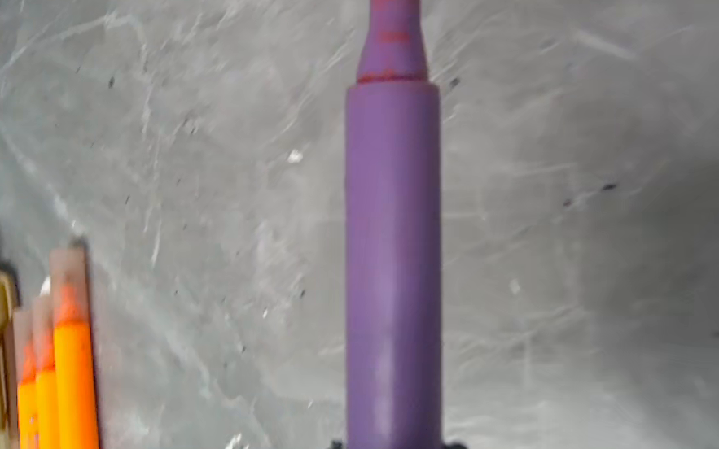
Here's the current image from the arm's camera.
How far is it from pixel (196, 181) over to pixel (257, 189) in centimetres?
about 3.6 centimetres
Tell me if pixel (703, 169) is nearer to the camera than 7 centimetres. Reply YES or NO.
NO
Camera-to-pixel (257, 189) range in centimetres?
about 23.1 centimetres
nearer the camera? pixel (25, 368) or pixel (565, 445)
pixel (565, 445)
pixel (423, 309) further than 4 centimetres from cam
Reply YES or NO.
YES
